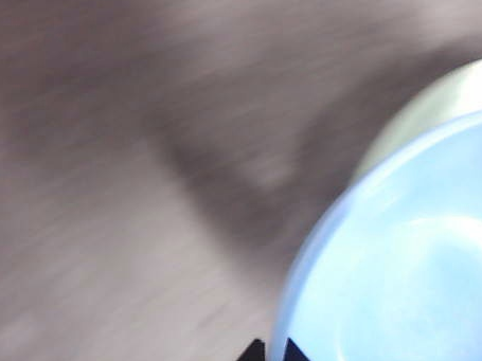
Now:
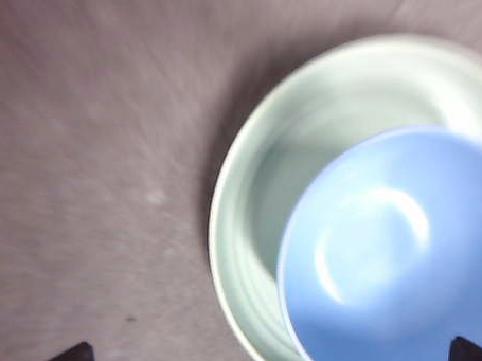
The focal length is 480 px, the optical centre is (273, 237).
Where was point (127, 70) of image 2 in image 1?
[281, 25]
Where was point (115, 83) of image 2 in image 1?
[265, 36]
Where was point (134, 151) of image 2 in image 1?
[267, 117]
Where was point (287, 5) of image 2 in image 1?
out of view
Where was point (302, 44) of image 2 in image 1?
[462, 43]
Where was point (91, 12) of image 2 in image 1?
out of view
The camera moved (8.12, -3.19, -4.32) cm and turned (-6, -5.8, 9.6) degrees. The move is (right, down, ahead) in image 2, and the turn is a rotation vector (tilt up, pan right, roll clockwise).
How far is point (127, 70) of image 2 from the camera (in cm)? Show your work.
Match in image 1: (281, 25)
Lens distortion: small
Without the rotation = (281, 25) rotated by (6, 5.8, -9.6) degrees = (289, -41)
Shift in x = 289 - 127 = 162 px
Pixels from centre = 289 - 273 = 16 px
Depth = (focal length × move right - pixels from centre × move ahead) / shift = (480 × 8.12 - 16 × (-4.32)) / 162 = (3897.6 - (-69.12)) / 162 = 3966.72 / 162 = 24.5 cm
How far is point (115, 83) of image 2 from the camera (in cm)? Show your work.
Match in image 1: (265, 36)
Lens distortion: small
Without the rotation = (265, 36) rotated by (6, 5.8, -9.6) degrees = (275, -25)
Shift in x = 275 - 115 = 160 px
Pixels from centre = 275 - 273 = 2 px
Depth = (focal length × move right - pixels from centre × move ahead) / shift = (480 × 8.12 - 2 × (-4.32)) / 160 = (3897.6 - (-8.64)) / 160 = 3906.24 / 160 = 24.4 cm
